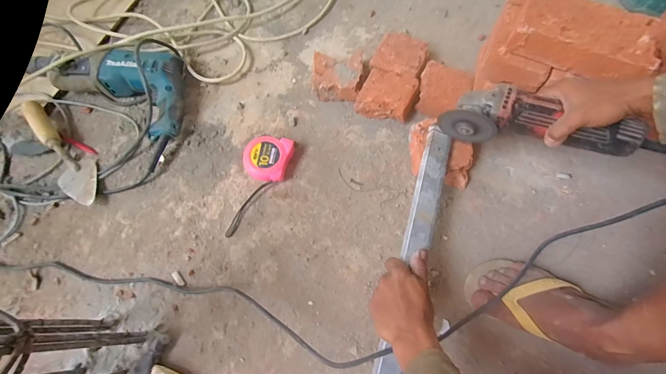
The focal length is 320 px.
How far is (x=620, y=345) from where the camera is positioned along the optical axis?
39.7 centimetres

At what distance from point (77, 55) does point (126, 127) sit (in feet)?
0.555

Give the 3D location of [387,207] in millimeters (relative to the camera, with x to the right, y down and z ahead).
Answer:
(100, 38, 595)

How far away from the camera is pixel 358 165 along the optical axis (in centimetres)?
63.0

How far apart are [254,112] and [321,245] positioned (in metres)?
0.318

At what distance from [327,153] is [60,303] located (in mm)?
539

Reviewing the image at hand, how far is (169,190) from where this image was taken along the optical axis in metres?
0.626

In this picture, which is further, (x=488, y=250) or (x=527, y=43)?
(x=488, y=250)

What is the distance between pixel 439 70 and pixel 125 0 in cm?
79.3

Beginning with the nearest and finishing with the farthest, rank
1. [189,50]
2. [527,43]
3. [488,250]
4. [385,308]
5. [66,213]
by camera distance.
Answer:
[385,308] < [527,43] < [488,250] < [66,213] < [189,50]

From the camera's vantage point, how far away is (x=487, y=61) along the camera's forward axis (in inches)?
21.37

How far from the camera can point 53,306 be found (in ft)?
1.818

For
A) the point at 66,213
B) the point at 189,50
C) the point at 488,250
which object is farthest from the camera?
the point at 189,50

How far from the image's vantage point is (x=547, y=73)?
0.516 meters

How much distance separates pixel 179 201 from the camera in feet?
2.023

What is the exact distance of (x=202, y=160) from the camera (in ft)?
2.129

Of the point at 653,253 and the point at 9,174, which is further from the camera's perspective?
the point at 9,174

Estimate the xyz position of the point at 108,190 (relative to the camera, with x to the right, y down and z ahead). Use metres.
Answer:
(-0.440, 0.007, 0.630)

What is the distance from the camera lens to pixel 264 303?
53.5 centimetres

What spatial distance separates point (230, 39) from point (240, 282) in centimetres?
56.3

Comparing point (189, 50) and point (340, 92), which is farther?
point (189, 50)

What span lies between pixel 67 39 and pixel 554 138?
1.021 metres

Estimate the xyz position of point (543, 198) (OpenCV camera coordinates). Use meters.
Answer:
(0.387, 0.021, 0.592)
